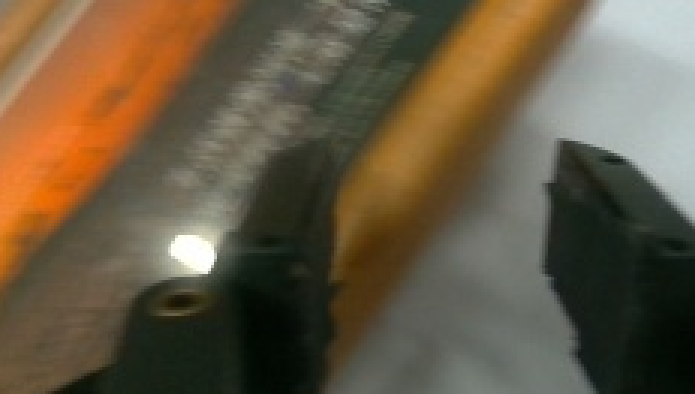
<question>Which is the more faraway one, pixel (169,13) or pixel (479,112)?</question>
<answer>Pixel (169,13)</answer>
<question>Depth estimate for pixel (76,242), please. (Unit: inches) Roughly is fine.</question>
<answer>Around 6 in</answer>
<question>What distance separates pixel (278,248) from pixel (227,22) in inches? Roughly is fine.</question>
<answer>Around 4 in</answer>
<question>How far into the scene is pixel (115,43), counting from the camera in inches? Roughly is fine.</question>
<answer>Around 6 in</answer>
